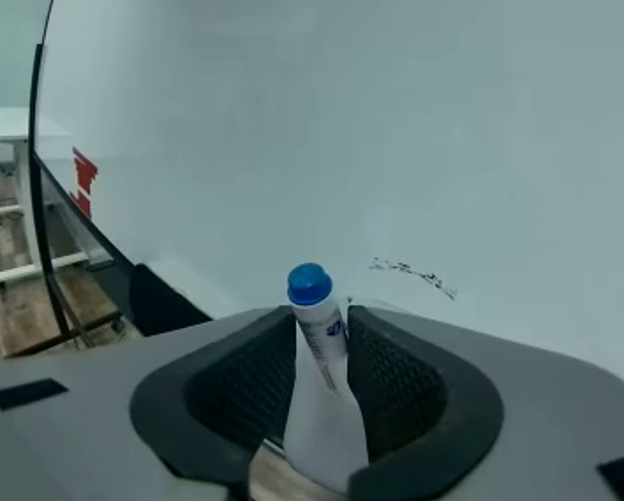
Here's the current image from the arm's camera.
Q1. Please report the distance between the lens and the whiteboard at (439, 73). Report lengths in mm. Answer in a sentence.
A1. From the viewpoint of this photo, the whiteboard at (439, 73) is 96 millimetres away.

Q2. Looking at this photo, what's the depth of the marker at (312, 325)? Report lengths in mm. Answer in a sentence.
A2. The marker at (312, 325) lies at roughly 107 millimetres from the camera.

Q3. Which is further off, pixel (496, 157) or pixel (436, 261)? Answer in a sentence.
A3. When pixel (496, 157) and pixel (436, 261) are compared by camera distance, the farther is pixel (436, 261).

Q4. Camera-to-pixel (353, 85) range? Report lengths in mm. Answer in a sentence.
A4. The estimated depth of pixel (353, 85) from the camera is 117 millimetres.

Q5. camera to pixel (173, 291) distance pls
Report lengths in mm. Answer in a sentence.
A5. The z-distance from the camera to pixel (173, 291) is 239 millimetres.

Q6. What's the camera's distance to pixel (526, 41)? Report lengths in mm. Answer in a sentence.
A6. In this image, the depth of pixel (526, 41) is roughly 71 millimetres.

